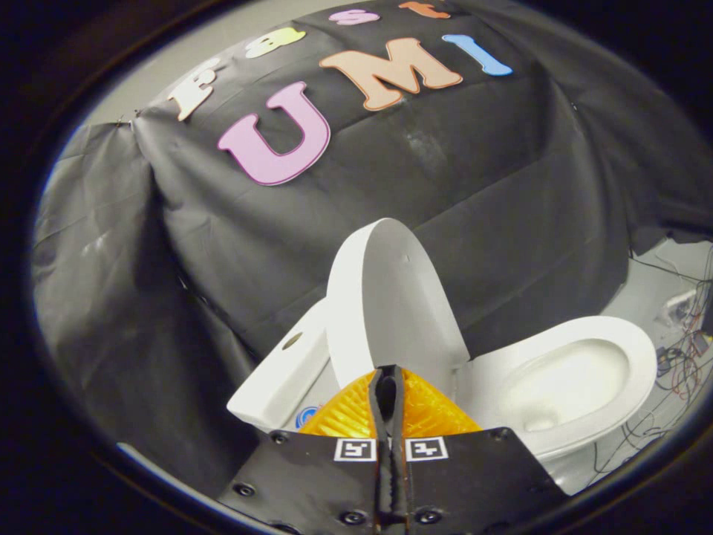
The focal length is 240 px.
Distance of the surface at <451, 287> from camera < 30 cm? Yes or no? No
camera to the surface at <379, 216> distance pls 59.5 cm
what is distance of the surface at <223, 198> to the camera 60.3 cm
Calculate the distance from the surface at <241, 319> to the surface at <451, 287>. 61.6 cm
